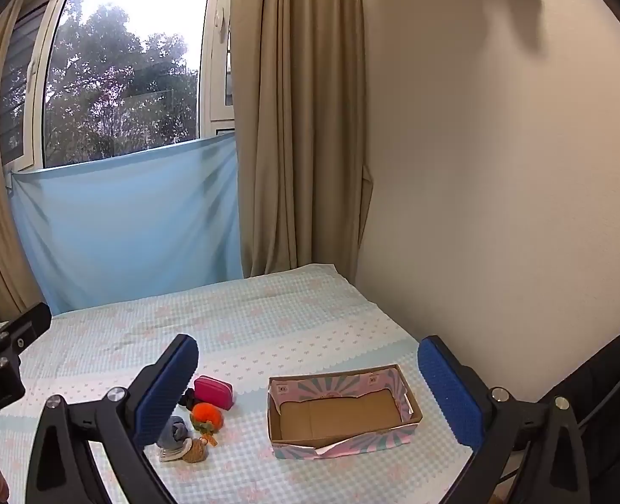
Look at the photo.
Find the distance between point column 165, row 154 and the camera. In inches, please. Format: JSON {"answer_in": 37}
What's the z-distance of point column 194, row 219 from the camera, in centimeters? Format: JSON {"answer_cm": 110}
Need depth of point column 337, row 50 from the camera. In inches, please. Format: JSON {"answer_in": 30}
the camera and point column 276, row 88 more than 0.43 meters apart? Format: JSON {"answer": true}
